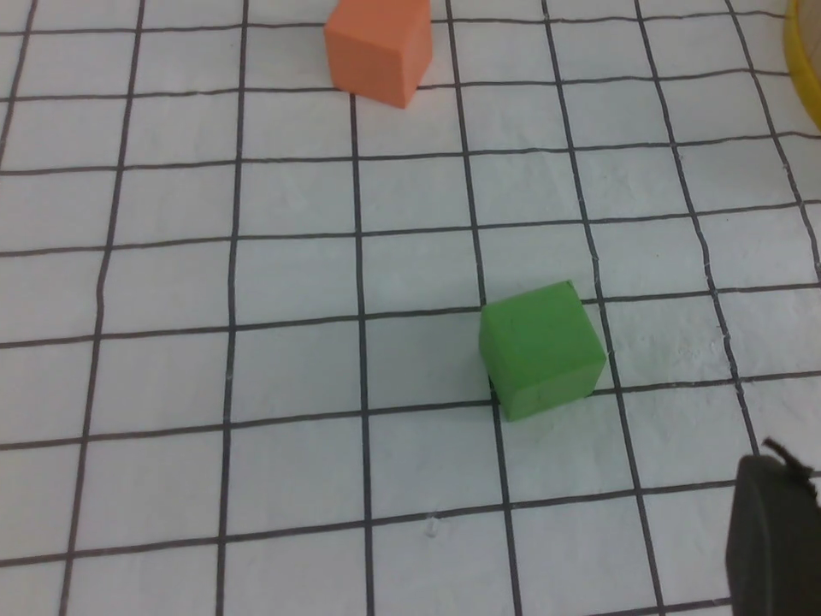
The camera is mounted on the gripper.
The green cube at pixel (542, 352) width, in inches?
Maybe 1.7 in.
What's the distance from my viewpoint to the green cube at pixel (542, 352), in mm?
It's about 269 mm away.
